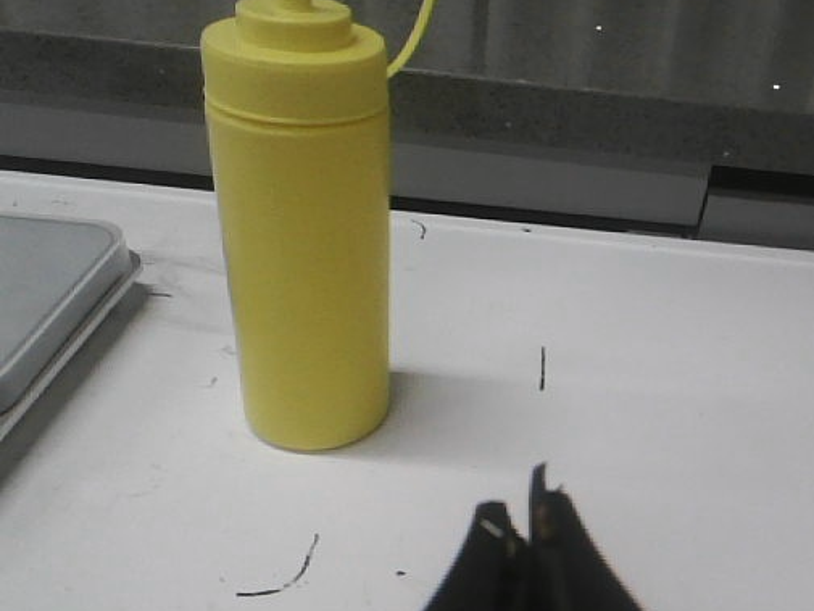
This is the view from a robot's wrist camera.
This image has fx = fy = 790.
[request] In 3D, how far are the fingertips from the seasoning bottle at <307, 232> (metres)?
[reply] Looks like 0.189m.
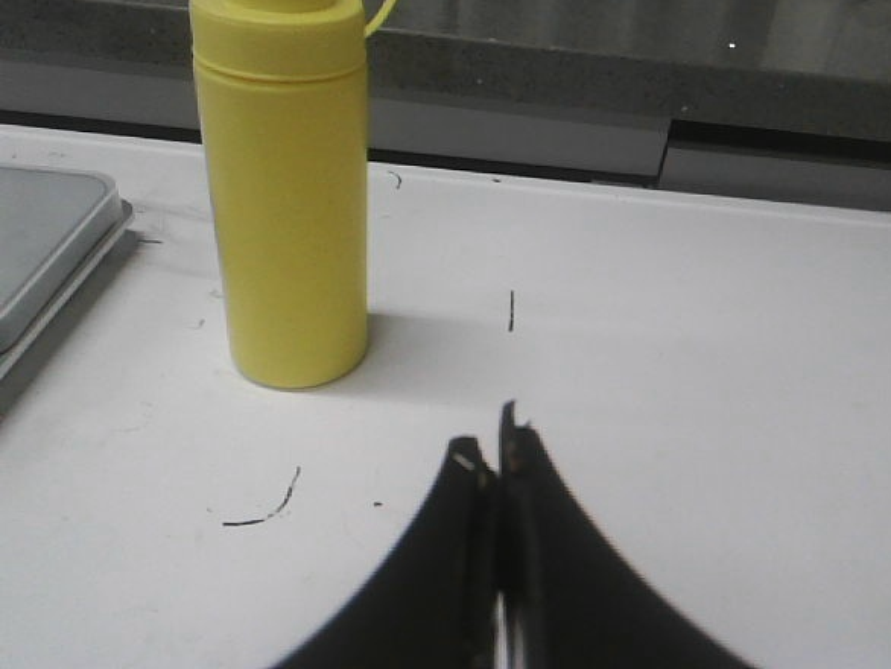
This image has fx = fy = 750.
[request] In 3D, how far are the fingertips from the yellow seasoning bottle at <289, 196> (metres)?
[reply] Looks like 0.191m.
